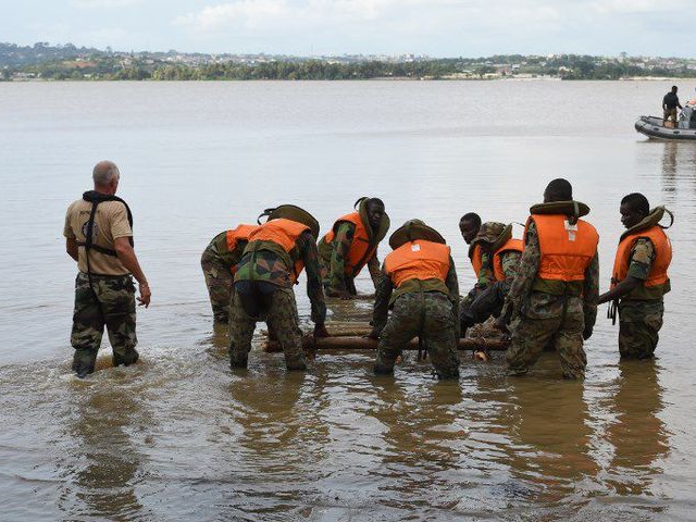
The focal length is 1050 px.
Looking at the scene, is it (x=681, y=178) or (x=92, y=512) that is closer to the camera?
(x=92, y=512)

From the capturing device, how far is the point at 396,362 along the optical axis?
401 inches

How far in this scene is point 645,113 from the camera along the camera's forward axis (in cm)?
7411

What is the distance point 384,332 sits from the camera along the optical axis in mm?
9158

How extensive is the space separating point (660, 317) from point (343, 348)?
3009 millimetres

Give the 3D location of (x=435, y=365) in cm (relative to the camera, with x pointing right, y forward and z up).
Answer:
(78, 935, -93)

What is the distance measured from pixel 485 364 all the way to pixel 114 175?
3.90 meters

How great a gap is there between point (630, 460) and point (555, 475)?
0.67 metres

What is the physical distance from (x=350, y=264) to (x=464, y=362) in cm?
272

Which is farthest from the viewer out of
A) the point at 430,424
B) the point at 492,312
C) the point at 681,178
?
the point at 681,178

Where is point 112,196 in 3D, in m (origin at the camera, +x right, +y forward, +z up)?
(-1.98, 8.83, 0.55)

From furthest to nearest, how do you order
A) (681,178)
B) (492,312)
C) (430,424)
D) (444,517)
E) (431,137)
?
(431,137) → (681,178) → (492,312) → (430,424) → (444,517)

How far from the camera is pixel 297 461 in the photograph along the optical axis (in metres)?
7.46

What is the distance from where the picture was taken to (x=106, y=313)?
354 inches

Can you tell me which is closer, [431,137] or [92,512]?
[92,512]

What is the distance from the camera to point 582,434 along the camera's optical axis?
802cm

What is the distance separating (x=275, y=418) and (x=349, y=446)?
93 centimetres

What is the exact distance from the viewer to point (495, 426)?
8217 mm

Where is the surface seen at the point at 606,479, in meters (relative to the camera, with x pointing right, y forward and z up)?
(1.74, 7.08, -1.47)

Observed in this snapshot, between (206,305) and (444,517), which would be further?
(206,305)

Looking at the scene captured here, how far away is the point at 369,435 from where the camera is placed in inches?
316

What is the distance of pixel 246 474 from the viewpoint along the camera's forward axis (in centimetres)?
721

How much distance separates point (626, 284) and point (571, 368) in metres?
0.96
